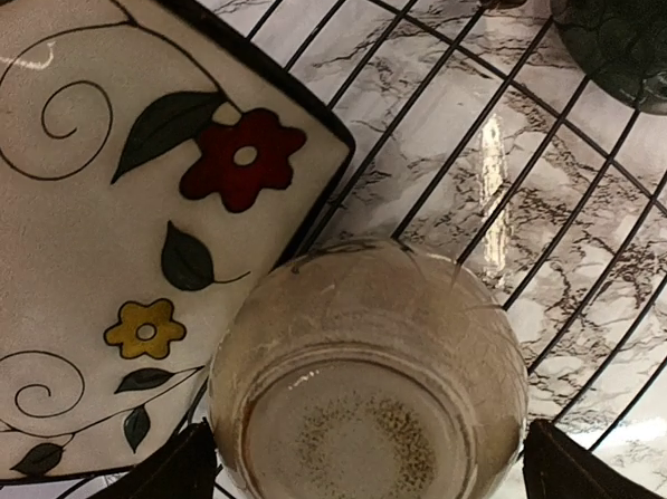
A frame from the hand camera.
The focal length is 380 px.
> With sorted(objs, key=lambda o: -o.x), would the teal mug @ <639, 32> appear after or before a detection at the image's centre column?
before
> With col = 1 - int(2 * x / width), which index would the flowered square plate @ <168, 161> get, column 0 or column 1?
column 1
